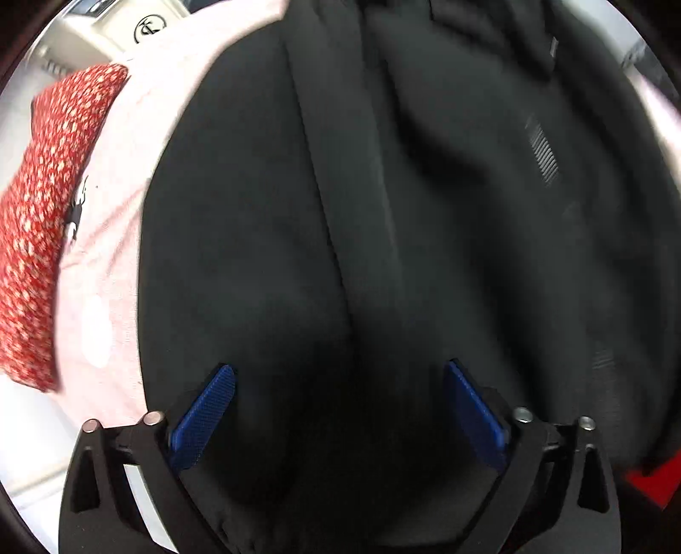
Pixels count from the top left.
* **depth to the spot at pixel <422, 174>:** 5 inches
* **depth to the spot at pixel <432, 219>:** 5 inches
* **depth to the spot at pixel <469, 347>:** 5 inches
* **depth to the spot at pixel <246, 272>:** 5 inches
* **depth to the spot at pixel <209, 357>:** 5 inches
* **depth to the spot at pixel <217, 240>:** 5 inches
* **distance the spot at pixel <422, 174> to the spot at pixel <469, 347>:** 4 inches
* **the spot at pixel <160, 423>–the spot at pixel <432, 219> distance:** 6 inches
